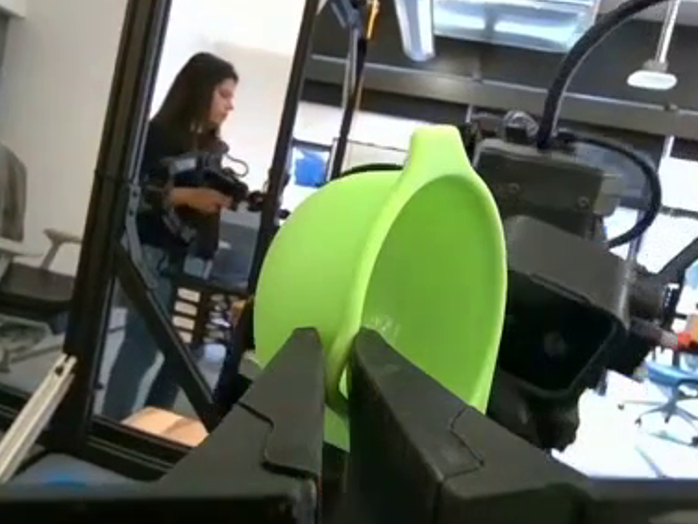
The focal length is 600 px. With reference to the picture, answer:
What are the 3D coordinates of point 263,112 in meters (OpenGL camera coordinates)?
(-0.464, 0.806, -3.202)

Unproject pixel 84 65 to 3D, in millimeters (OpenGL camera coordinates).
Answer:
(-1312, 973, -2846)

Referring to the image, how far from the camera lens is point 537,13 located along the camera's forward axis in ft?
14.34

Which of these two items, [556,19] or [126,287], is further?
[556,19]

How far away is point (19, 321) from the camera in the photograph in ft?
7.29

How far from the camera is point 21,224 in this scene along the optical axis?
242.1 cm

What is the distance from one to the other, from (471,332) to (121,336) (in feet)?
1.90

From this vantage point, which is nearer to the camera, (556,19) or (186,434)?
(186,434)

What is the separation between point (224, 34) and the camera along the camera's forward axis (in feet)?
11.87

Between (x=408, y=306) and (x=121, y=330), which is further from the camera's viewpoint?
(x=121, y=330)

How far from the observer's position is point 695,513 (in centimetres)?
3.7

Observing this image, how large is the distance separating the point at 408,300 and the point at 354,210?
1.82 inches

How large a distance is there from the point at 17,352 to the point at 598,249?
2520 millimetres

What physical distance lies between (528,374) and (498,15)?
4662 mm

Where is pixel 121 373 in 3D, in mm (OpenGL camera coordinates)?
(-267, -130, -680)

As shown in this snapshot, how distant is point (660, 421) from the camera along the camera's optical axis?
13.701 ft

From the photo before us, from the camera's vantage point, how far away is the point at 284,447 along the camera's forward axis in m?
0.06

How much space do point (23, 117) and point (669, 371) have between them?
422.6 cm

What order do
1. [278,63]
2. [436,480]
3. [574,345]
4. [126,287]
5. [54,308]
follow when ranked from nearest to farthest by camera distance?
[436,480] < [574,345] < [126,287] < [54,308] < [278,63]

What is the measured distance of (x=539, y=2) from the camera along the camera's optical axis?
13.572 ft

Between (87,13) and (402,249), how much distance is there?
3243 millimetres

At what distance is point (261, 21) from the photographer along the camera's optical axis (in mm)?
3614

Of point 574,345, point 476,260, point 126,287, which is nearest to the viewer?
point 476,260
